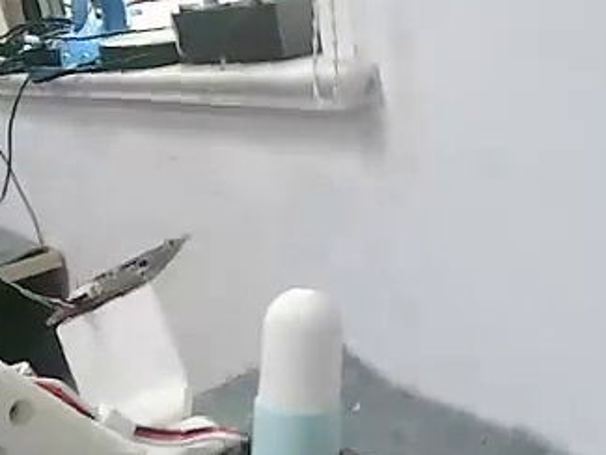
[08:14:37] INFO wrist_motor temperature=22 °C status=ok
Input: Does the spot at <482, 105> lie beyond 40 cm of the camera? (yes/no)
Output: Yes
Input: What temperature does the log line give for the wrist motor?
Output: 22 °C
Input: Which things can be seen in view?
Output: There is a white and pale blue upright object, a pale wall, a ledge with a dark box on it, cables, a small circuit board, white plastic parts and a grey surface.
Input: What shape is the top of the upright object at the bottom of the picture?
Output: It is a rounded dome.
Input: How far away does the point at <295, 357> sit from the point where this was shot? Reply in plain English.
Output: About 12.2 cm from the camera.
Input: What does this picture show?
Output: A blurry indoor view shows a white-topped, pale blue object standing upright in front of a pale wall, with robot parts and wires at the left and a cluttered ledge above.
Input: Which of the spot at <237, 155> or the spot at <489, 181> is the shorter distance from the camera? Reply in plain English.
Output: The spot at <489, 181> is in front.
